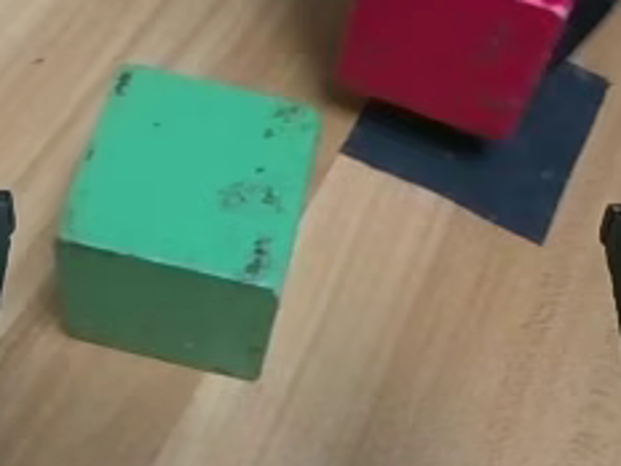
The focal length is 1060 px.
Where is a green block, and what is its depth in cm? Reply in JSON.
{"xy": [196, 170], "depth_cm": 18.5}
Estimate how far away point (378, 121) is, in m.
0.243
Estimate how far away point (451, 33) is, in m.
0.211
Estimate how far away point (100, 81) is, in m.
0.244
